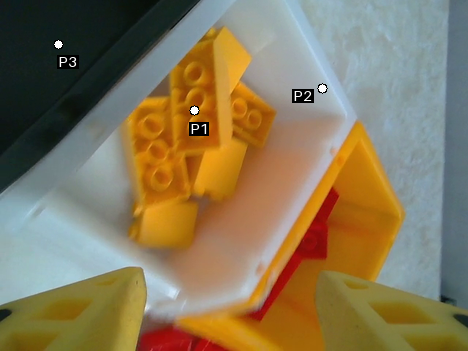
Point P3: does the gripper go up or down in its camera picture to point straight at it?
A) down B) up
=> B
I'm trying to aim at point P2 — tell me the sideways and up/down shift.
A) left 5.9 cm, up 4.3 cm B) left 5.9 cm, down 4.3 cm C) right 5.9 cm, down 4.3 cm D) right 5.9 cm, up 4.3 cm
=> D
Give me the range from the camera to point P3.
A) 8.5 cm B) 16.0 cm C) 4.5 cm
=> B
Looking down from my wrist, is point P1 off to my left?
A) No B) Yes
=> B
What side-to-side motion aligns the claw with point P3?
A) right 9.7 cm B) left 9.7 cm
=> B
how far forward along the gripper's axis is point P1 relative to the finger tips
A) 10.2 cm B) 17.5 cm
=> A
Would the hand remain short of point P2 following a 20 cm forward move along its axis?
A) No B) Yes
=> A
